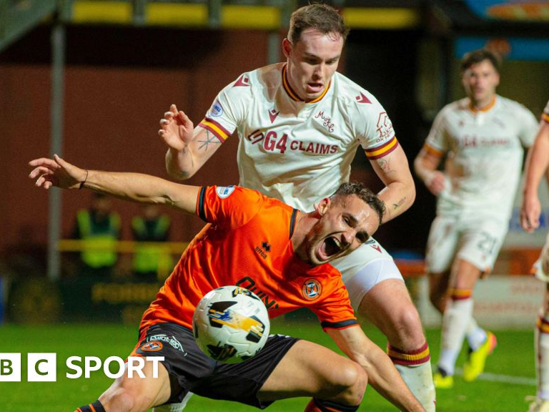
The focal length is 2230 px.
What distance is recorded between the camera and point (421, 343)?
11545 millimetres

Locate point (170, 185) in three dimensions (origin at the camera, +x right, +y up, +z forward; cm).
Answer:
(-45, 9, 977)

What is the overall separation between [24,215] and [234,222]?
85.2 ft

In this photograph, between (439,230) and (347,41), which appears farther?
(347,41)

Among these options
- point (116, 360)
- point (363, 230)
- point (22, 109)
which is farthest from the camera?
point (22, 109)

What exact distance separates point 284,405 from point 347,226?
494 cm

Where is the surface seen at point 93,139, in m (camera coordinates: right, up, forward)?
(-2.92, 1.07, 36.11)

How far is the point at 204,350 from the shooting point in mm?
9474

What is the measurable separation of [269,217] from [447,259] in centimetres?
811

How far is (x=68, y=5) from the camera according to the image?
3070 cm

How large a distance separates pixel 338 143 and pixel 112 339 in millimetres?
12464

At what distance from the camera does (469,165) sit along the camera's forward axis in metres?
18.2

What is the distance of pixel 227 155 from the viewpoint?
118ft

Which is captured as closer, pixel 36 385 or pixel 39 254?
pixel 36 385

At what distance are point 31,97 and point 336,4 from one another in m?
6.30

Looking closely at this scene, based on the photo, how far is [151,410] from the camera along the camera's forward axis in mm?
12957

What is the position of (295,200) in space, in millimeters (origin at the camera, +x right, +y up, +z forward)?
(111, 28, 11789)

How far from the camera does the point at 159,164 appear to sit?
3609cm

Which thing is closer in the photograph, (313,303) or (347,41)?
(313,303)

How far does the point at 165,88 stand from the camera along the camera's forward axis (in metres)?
36.5

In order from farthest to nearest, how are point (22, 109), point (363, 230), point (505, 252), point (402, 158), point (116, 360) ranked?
point (22, 109)
point (505, 252)
point (116, 360)
point (402, 158)
point (363, 230)

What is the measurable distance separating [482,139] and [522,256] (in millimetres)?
12355

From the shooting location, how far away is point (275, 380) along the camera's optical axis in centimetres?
999
